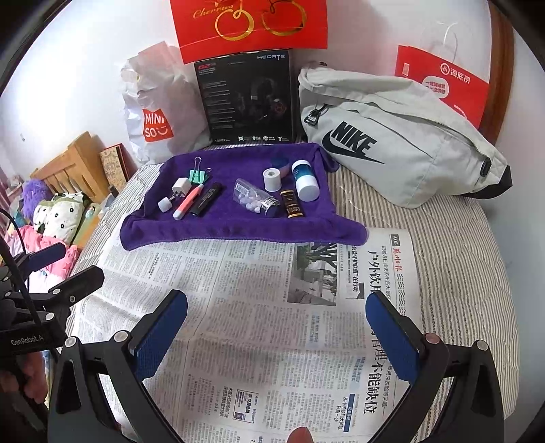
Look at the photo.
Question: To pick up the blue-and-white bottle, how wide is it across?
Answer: approx. 3.5 centimeters

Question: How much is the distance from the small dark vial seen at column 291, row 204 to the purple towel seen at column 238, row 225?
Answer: approx. 9.0 centimeters

